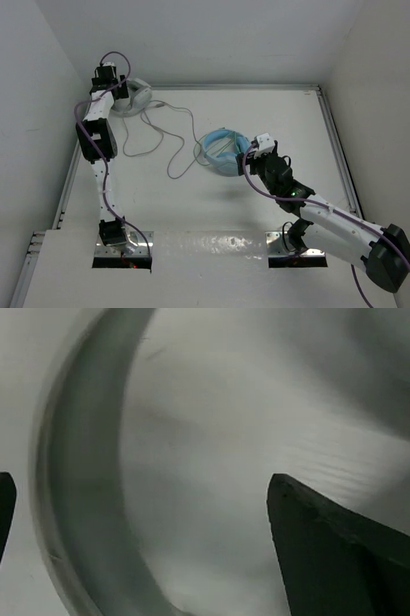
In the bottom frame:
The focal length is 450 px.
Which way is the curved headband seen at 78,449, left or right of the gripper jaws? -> Hmm, left.
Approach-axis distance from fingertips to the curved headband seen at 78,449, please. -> Around 3.7 cm forward.
